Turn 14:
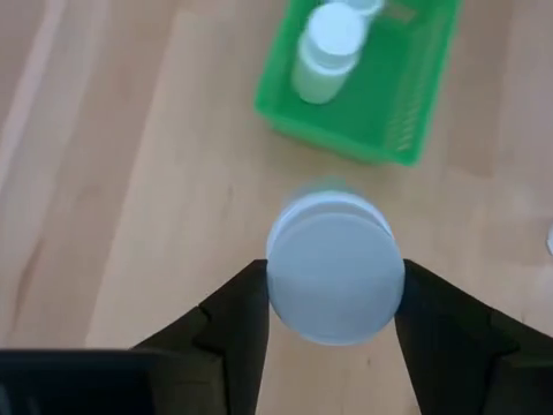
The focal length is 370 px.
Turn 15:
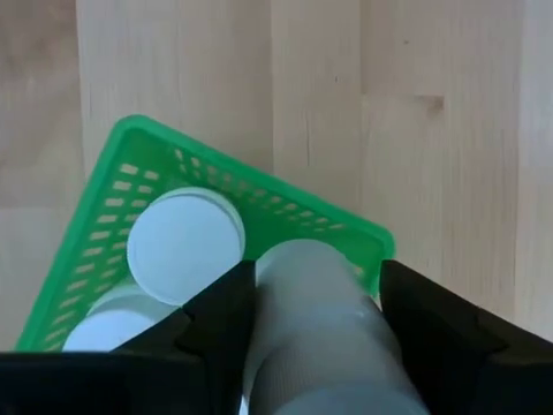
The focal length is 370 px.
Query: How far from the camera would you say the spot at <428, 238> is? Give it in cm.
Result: 19.8 centimetres
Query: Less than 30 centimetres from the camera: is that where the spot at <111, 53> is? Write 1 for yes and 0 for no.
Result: 1
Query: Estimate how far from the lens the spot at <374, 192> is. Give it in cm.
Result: 19.4 centimetres
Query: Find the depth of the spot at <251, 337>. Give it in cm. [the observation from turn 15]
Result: 7.7 centimetres
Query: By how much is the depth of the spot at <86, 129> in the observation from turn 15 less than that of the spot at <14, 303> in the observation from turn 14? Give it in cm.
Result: 7.4 centimetres
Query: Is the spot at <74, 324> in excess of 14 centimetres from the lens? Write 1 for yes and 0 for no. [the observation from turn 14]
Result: 1
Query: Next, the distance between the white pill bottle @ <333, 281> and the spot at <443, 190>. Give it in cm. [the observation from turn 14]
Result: 24.8 centimetres
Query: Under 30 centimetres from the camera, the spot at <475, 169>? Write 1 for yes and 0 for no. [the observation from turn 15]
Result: 1
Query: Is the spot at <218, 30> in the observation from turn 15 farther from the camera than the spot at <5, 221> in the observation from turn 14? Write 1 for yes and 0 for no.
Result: 0
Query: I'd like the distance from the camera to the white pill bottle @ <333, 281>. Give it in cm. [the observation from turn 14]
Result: 9.0 centimetres
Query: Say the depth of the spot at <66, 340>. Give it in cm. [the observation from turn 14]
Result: 25.5 centimetres
